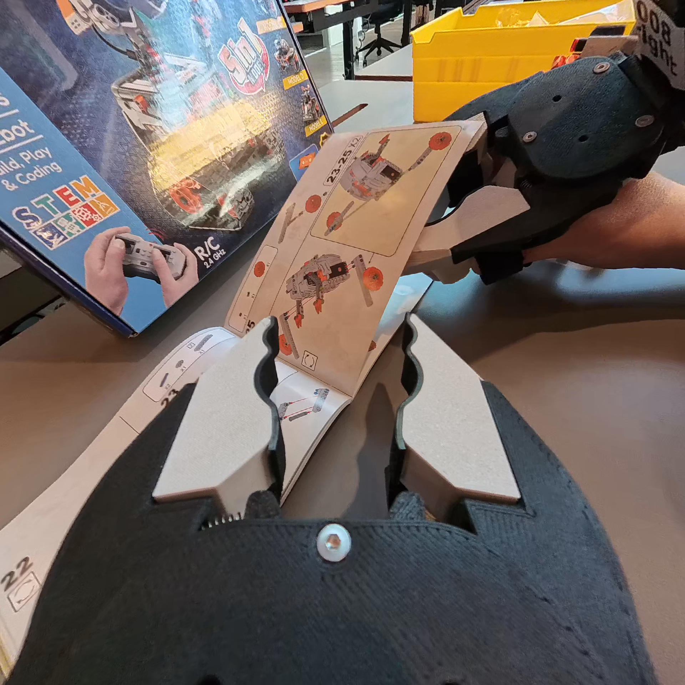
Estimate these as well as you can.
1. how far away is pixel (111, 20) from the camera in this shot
Approximately 18.5 centimetres
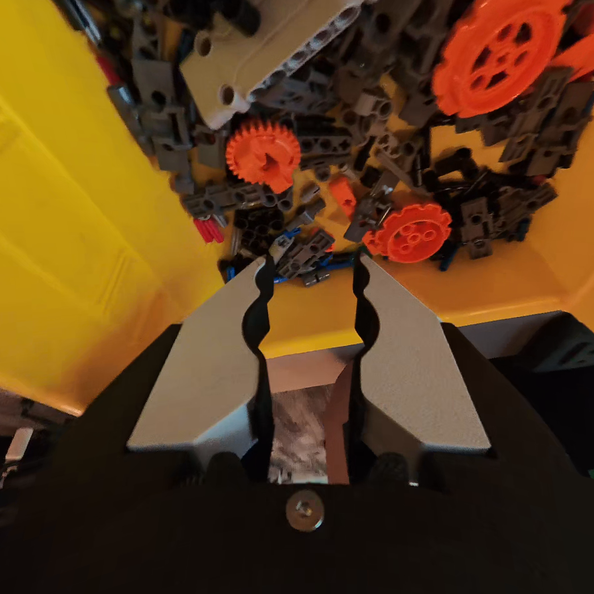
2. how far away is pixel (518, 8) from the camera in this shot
Approximately 8.1 centimetres
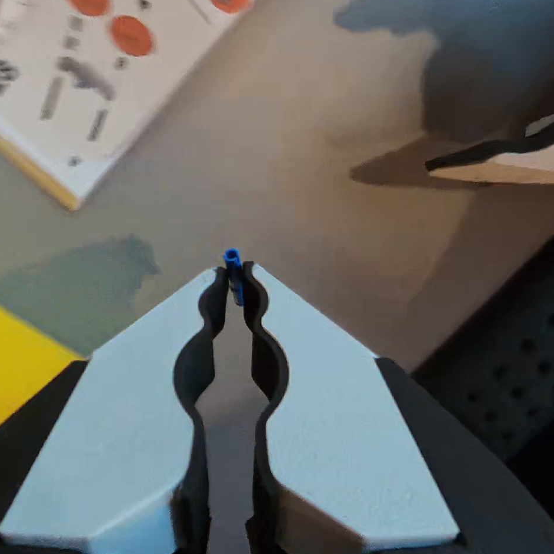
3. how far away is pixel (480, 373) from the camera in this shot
Approximately 28.5 centimetres
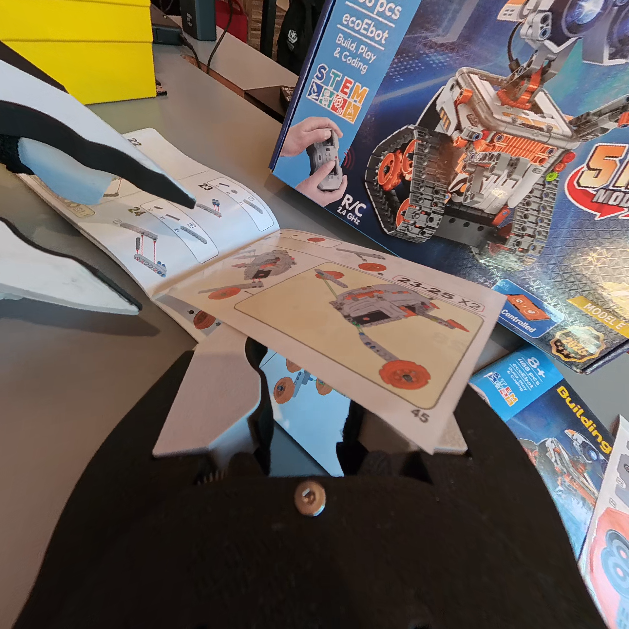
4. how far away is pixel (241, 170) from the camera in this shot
Approximately 28.1 centimetres
